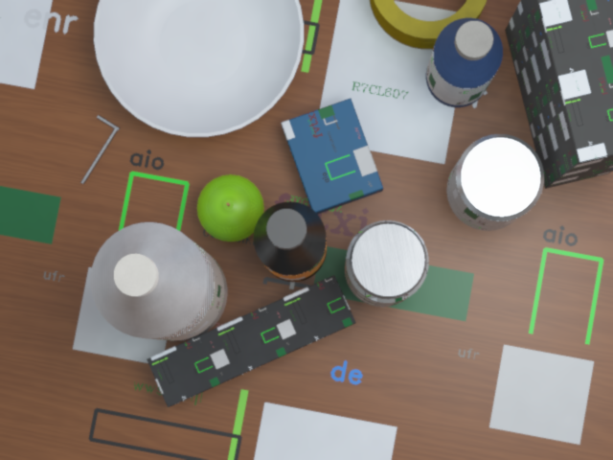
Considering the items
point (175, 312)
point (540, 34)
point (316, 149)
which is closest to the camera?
point (175, 312)

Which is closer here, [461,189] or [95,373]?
[461,189]

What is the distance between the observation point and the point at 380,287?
1.221 meters

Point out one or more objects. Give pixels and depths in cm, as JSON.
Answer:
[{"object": "box", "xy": [251, 341], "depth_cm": 132.4}, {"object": "bottle", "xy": [157, 284], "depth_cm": 107.1}]

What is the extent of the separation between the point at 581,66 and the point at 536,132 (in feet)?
0.527

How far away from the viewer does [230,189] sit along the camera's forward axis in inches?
51.92

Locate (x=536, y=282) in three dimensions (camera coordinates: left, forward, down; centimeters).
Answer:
(-20.9, 136.0, 4.7)

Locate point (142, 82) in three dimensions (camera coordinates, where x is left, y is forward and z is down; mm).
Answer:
(150, 1365, -134)

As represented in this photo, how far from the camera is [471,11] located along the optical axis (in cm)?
133.3

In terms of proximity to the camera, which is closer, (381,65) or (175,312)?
(175,312)

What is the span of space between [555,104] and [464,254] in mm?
197

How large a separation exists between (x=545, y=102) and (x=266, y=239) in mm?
268

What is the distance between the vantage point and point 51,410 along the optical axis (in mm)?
1358

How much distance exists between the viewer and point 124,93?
4.408 ft

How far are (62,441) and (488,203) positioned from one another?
44.1 cm

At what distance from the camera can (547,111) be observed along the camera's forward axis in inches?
49.74

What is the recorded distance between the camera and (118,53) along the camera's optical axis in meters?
1.358

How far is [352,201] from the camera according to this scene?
1367mm
